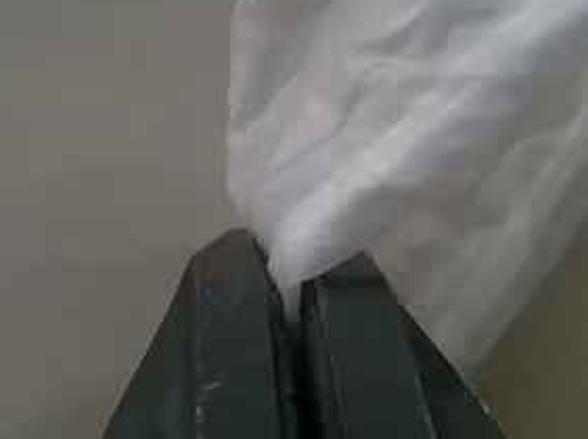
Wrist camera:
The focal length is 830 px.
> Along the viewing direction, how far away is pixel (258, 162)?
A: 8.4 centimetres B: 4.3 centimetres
A
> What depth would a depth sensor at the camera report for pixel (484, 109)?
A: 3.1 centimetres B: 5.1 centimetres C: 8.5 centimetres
C
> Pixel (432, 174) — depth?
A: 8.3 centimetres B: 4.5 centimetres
A
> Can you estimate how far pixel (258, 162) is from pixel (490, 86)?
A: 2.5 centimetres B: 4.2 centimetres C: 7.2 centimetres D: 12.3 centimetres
A
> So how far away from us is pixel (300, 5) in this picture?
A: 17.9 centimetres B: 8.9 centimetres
B
